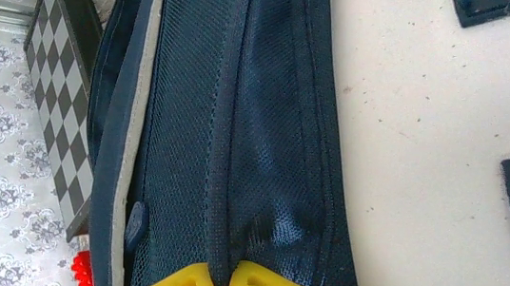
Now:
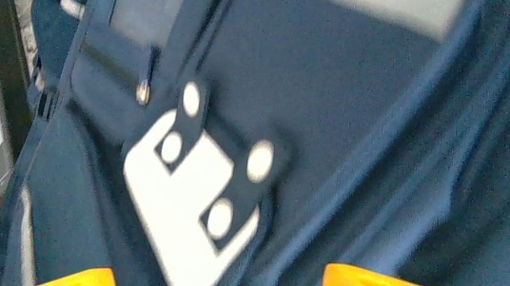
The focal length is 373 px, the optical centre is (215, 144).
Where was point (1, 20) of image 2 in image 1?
[82, 17]
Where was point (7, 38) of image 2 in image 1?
[90, 33]
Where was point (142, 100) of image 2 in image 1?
hidden
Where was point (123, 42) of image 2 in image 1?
out of view
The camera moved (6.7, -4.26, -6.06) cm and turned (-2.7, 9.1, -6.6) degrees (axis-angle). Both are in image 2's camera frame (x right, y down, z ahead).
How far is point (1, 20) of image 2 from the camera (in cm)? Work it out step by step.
In image 1: (82, 17)
Lens distortion: small
With the camera's turn undone = (82, 17) rotated by (2.7, -9.1, 6.6) degrees = (26, -32)
Disparity in y = -32 - 20 = -52 px
Pixels from centre = -32 - 144 = -176 px
Depth = (focal length * move down - pixels from centre * move ahead) / disparity = (373 * (-4.26) - (-176) * (-6.06)) / (-52) = (-1588.98 - 1066.56) / (-52) = -2655.54 / (-52) = 51.1 cm
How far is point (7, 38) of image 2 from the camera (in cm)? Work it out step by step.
In image 1: (90, 33)
Lens distortion: small
With the camera's turn undone = (90, 33) rotated by (2.7, -9.1, 6.6) degrees = (33, -13)
Disparity in y = -13 - 38 = -51 px
Pixels from centre = -13 - 144 = -157 px
Depth = (focal length * move down - pixels from centre * move ahead) / disparity = (373 * (-4.26) - (-157) * (-6.06)) / (-51) = (-1588.98 - 951.42) / (-51) = -2540.4 / (-51) = 49.8 cm
